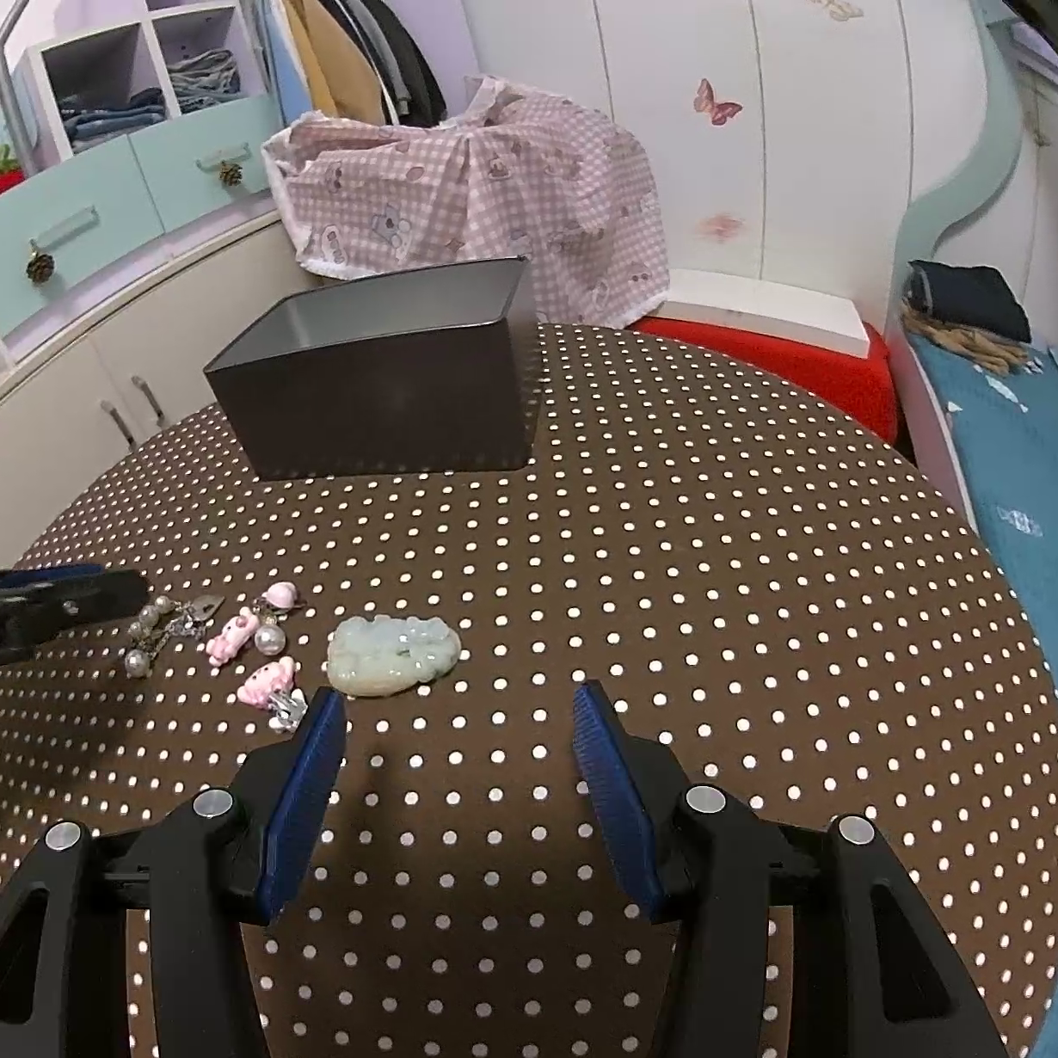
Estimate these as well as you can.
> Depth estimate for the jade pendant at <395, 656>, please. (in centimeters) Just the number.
16.4
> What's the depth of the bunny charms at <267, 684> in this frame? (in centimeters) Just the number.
17.0
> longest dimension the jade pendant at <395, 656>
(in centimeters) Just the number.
4.4
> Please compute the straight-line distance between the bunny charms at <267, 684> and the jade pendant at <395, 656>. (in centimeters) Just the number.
4.6
